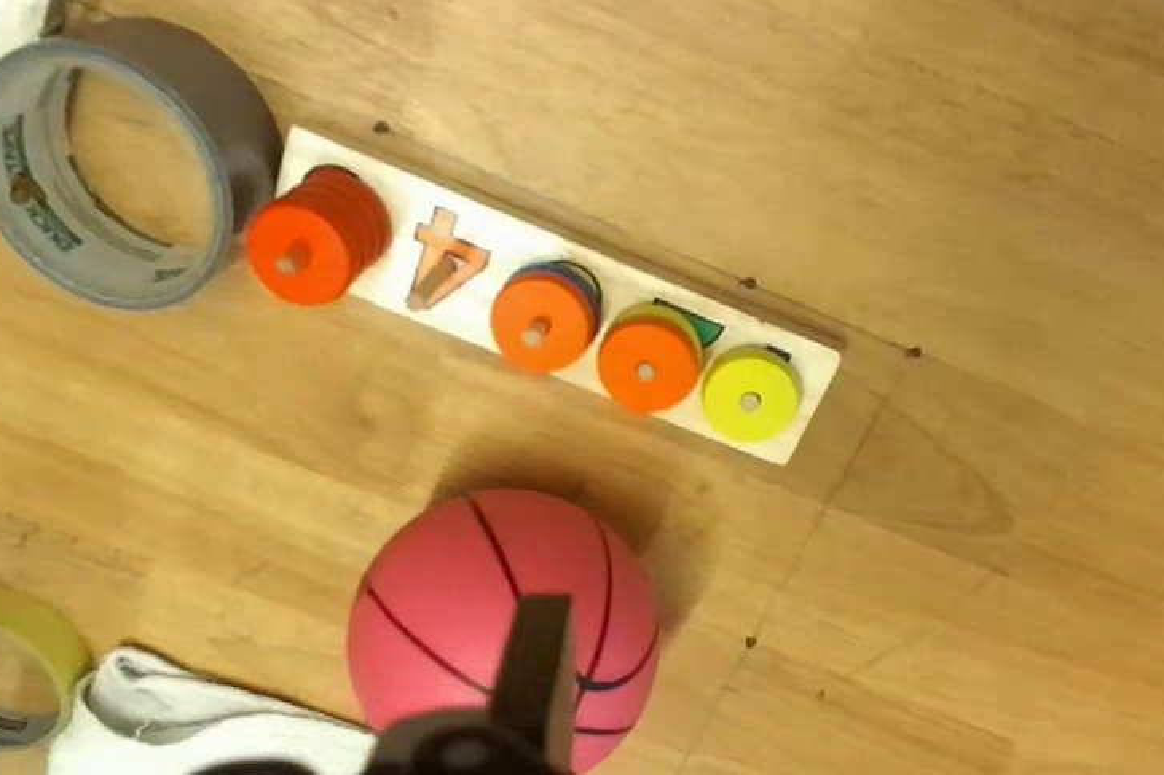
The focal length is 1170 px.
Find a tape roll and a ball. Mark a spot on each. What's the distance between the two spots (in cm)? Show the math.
Tape roll: at (86, 251), depth ≈ 42.0 cm
Ball: at (506, 542), depth ≈ 41.5 cm
Gap in the image plane ≈ 18.4 cm
Depth gap = 42.0 − 41.5 = 0.5 cm
Distance = √(gap in the image plane² + depth gap²) = √(18.4² + 0.5²) = 18.4 cm
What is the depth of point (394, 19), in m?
0.400
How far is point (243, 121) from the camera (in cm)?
40.2
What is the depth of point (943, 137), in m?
0.402
